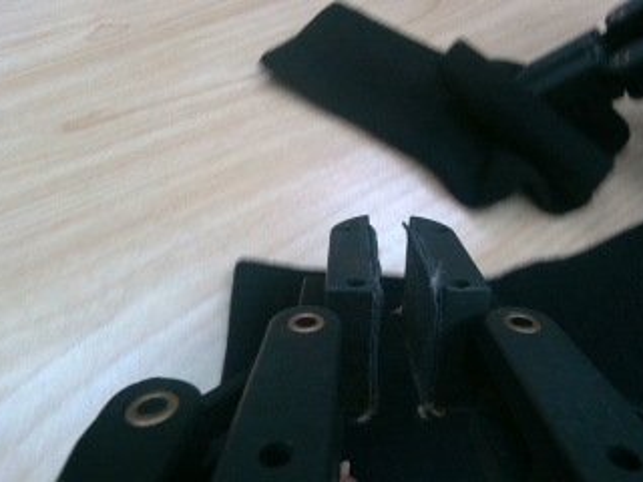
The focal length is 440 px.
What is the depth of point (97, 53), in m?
0.210
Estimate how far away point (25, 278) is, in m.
0.147
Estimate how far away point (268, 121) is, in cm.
19.5
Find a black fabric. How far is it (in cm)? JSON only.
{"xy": [443, 105], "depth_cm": 20.2}
